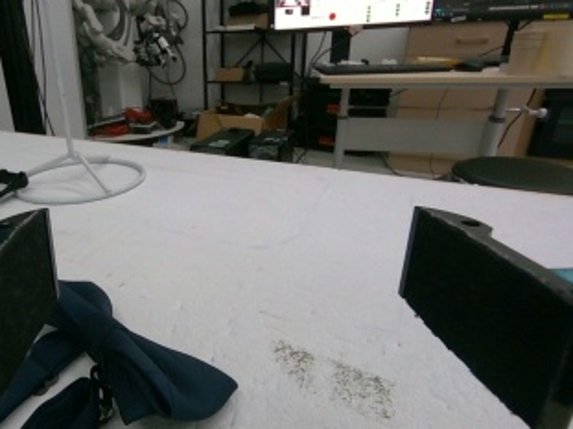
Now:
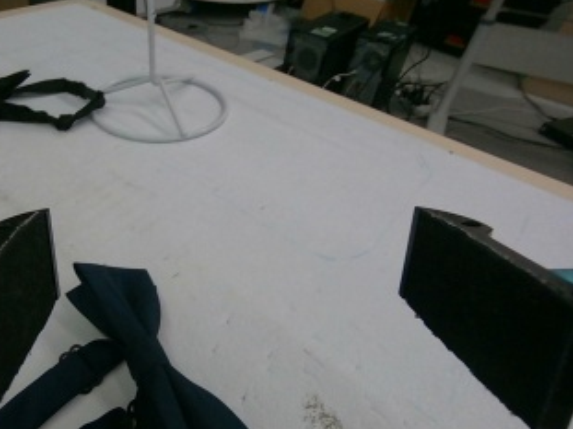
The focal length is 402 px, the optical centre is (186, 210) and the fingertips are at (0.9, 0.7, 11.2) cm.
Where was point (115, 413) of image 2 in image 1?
[79, 382]
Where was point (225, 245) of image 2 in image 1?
[165, 256]
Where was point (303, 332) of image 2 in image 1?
[255, 299]
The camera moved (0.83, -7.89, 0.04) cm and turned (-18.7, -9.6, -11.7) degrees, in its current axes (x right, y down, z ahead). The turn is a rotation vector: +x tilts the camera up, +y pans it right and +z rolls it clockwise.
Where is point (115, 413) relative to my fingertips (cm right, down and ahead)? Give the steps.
In image 1: (79, 382)
Lens distortion: small
Corrected for the turn = (79, 382) rotated by (18.7, 9.6, 11.7) degrees = (137, 223)
Parallax in y = 223 - 413 = -190 px
Pixels from centre = 223 - 210 = 13 px
Depth = (focal length * move down - pixels from centre * move ahead) / parallax = (402 * (-7.89) - 13 * 0.04) / (-190) = (-3171.78 - 0.52) / (-190) = -3172.3 / (-190) = 16.7 cm
Right of the camera = (x - centre x) * depth / focal length = (115 - 186) * 16.7 / 402 = -2.9 cm
Down from the camera = (y - centre y) * depth / focal length = (413 - 210) * 16.7 / 402 = 8.4 cm
Offset = (right, down, depth) - fingertips = (-2.9, 8.4, 16.7) - (0.9, 0.7, 11.2) = (-3.8, 7.7, 5.5) cm
Between the fingers? no
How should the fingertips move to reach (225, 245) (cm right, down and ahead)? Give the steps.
In image 1: (165, 256)
Lens distortion: small
Corrected for the turn = (165, 256) rotated by (18.7, 9.6, 11.7) degrees = (238, 126)
Parallax in y = 126 - 245 = -119 px
Pixels from centre = 126 - 210 = -84 px
Depth = (focal length * move down - pixels from centre * move ahead) / parallax = (402 * (-7.89) - (-84) * 0.04) / (-119) = (-3171.78 - (-3.36)) / (-119) = -3168.42 / (-119) = 26.6 cm
Right of the camera = (x - centre x) * depth / focal length = (225 - 186) * 26.6 / 402 = 2.6 cm
Down from the camera = (y - centre y) * depth / focal length = (245 - 210) * 26.6 / 402 = 2.3 cm
Offset = (right, down, depth) - fingertips = (2.6, 2.3, 26.6) - (0.9, 0.7, 11.2) = (1.7, 1.6, 15.4) cm
Between the fingers? no
